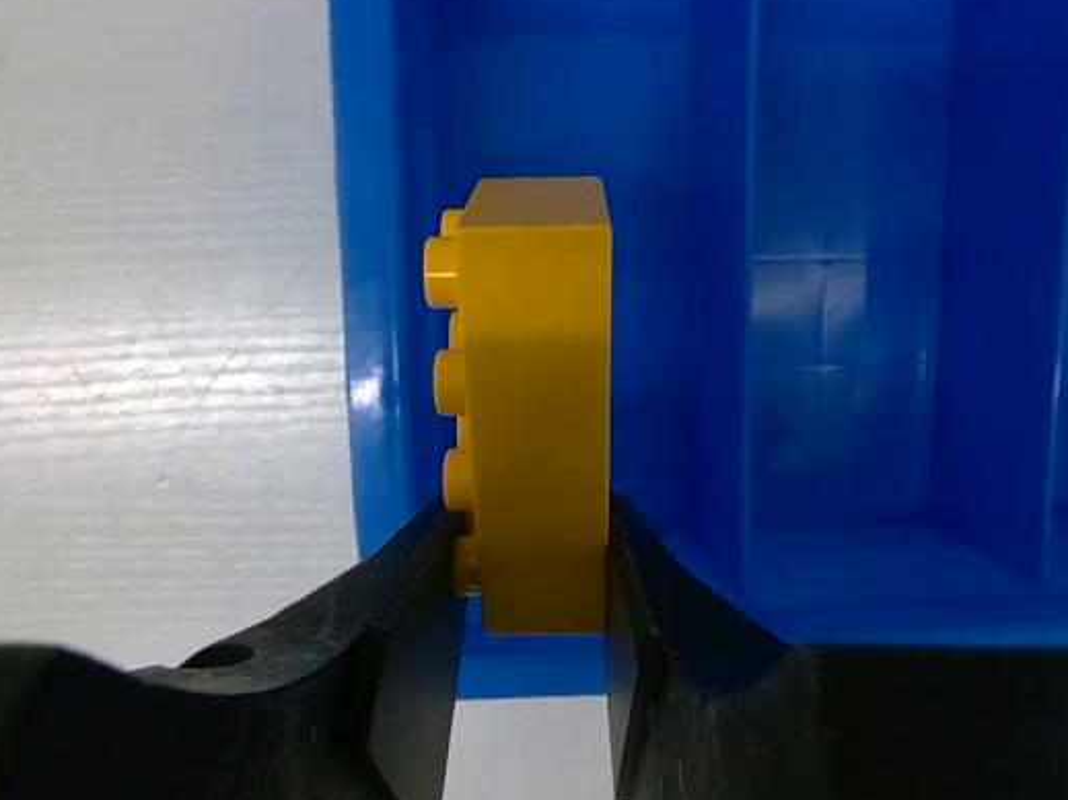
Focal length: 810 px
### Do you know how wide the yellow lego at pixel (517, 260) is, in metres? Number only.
0.023

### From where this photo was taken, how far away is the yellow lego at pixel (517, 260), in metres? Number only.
0.098

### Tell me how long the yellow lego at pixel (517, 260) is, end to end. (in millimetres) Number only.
68

